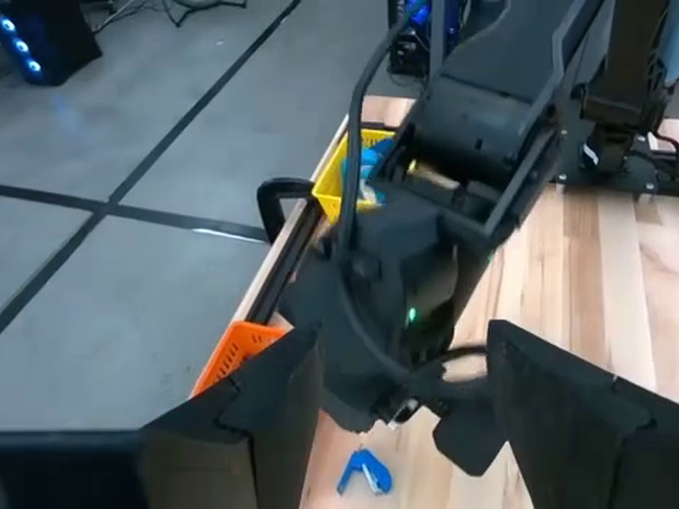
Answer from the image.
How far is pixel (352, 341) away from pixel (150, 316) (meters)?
About 1.60 m.
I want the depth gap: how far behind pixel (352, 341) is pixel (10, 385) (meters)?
Roughly 1.33 m.
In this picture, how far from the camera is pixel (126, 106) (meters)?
2.72 m, roughly.
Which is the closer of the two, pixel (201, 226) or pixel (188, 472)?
Going with pixel (188, 472).
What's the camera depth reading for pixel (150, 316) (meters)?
About 1.66 m.
